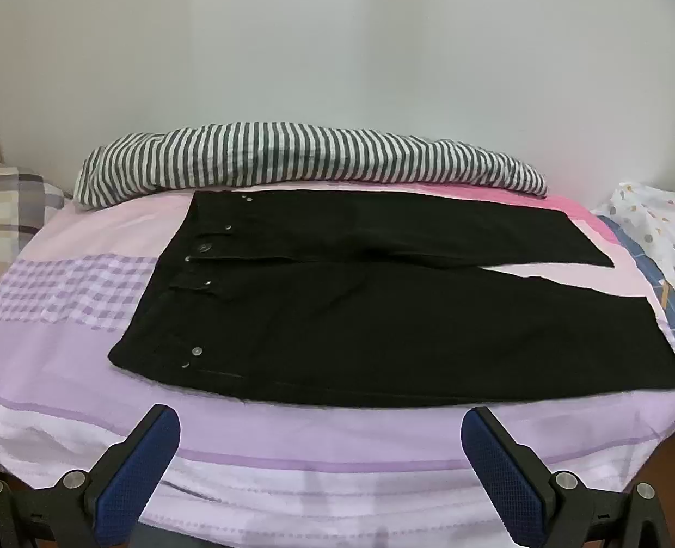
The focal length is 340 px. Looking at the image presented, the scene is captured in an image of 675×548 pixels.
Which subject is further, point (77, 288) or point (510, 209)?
point (510, 209)

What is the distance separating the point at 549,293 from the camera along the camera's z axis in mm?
398

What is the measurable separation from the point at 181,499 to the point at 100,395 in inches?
5.52

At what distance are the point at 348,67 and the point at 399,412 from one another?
2.142 feet

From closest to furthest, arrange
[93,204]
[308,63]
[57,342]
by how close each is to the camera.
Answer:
[57,342], [93,204], [308,63]

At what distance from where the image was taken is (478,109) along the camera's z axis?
0.668 m

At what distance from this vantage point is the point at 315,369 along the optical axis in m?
0.292

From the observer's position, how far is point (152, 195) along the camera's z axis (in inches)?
21.05

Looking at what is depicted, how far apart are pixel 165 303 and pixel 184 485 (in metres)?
0.199

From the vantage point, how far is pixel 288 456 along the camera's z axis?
0.229m

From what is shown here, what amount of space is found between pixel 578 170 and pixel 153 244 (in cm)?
105.2

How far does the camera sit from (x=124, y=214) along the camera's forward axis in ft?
1.620

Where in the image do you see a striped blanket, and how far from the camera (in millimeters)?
[307,165], 565 millimeters

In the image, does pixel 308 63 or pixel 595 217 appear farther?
pixel 595 217

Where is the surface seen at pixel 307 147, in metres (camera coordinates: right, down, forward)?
(-0.050, -0.221, 0.550)

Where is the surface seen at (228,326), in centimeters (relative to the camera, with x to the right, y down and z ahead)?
(-10.8, 5.1, 31.7)

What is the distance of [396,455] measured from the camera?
23.4cm

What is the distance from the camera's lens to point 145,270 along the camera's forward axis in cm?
39.0
